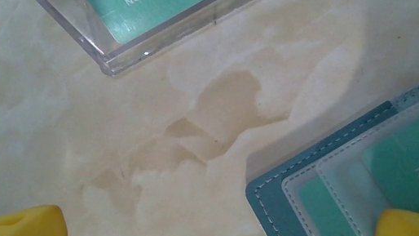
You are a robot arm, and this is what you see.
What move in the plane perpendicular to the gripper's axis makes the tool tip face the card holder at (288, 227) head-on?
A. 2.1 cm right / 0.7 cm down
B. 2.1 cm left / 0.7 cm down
A
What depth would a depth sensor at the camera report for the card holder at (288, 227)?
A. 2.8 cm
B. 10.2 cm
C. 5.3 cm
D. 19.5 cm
B
